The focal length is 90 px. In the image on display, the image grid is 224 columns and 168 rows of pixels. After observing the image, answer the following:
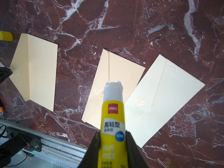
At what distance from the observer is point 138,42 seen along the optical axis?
210 millimetres

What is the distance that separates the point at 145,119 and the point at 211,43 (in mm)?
203

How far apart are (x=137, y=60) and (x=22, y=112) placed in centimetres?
49.4

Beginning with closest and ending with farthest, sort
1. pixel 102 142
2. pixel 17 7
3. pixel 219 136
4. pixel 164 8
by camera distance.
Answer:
pixel 102 142 < pixel 164 8 < pixel 219 136 < pixel 17 7

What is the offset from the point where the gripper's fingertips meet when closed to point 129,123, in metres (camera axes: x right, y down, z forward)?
(0.049, 0.057, 0.174)

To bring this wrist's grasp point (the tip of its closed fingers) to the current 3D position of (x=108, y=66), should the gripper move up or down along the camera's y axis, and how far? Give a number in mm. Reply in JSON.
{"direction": "up", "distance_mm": 91}

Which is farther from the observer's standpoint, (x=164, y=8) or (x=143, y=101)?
(x=143, y=101)

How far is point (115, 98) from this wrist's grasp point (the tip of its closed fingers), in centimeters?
3.5

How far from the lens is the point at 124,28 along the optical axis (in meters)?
0.210

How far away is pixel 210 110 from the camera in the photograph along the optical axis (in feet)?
0.680

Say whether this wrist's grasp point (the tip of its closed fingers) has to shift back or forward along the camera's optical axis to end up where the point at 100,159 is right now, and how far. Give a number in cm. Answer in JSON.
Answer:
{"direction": "back", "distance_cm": 3.3}

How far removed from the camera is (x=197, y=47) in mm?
184

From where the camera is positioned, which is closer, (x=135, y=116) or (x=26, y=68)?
(x=135, y=116)

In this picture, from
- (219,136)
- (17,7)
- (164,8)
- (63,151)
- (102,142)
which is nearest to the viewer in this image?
(102,142)

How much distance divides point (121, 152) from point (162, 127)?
0.744 feet

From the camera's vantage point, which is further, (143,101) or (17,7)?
(17,7)

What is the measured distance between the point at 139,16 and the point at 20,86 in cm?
40.3

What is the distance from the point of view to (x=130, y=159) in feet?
0.203

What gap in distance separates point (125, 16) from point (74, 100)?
0.257m

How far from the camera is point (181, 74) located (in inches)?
8.01

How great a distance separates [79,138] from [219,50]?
0.436 m

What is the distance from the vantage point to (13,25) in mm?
292

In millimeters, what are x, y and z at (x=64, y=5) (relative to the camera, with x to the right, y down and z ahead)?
(-117, -182, 232)

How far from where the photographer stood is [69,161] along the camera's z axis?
0.389 m

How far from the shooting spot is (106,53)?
23.2cm

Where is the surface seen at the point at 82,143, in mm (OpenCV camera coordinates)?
(-106, 202, 347)

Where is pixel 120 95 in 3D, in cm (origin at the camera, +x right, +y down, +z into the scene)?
(1.0, 1.2, 10.7)
